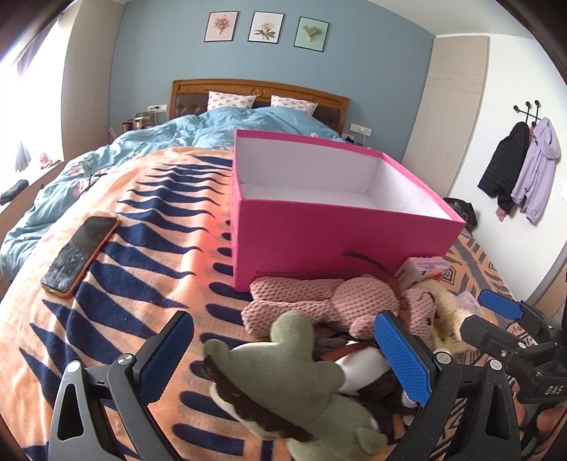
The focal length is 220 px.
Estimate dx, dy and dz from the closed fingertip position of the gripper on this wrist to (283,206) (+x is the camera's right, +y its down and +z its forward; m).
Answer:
(-0.001, -0.067, 0.029)

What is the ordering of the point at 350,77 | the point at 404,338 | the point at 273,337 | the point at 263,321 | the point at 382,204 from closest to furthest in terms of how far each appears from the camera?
the point at 404,338 → the point at 273,337 → the point at 263,321 → the point at 382,204 → the point at 350,77

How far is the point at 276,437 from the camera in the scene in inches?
3.28

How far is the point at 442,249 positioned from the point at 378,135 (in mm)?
2308

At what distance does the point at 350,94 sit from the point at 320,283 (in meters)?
2.302

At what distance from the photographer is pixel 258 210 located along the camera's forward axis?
0.157 meters

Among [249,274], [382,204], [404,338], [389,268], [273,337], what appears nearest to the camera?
[404,338]

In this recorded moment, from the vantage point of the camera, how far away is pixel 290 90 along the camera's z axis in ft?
5.519

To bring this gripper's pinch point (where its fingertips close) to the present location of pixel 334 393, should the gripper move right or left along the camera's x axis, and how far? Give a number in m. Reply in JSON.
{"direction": "right", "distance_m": 0.031}

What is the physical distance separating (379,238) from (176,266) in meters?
0.218

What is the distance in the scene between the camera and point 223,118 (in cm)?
143.6

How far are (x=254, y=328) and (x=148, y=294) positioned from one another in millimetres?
114

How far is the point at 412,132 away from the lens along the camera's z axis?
1903mm

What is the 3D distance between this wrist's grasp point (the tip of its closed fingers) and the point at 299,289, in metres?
0.065

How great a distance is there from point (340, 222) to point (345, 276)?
74 mm

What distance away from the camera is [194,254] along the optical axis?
22.9 centimetres

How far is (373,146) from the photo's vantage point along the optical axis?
6.876 feet

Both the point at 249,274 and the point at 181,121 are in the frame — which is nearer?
the point at 249,274

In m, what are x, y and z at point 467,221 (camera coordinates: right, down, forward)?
(1.354, -0.216, 1.189)

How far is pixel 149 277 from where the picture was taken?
0.200 m

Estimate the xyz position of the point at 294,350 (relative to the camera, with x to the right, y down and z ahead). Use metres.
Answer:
(0.005, 0.057, 0.116)

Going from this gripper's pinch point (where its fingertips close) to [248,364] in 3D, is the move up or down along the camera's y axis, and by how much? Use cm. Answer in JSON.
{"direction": "down", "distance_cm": 2.3}

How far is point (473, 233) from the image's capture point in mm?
1241

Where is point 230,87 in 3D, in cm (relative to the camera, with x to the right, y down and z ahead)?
(-52.1, -155.9, 161.9)

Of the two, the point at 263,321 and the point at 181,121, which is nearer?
the point at 263,321

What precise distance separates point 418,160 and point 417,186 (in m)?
2.153
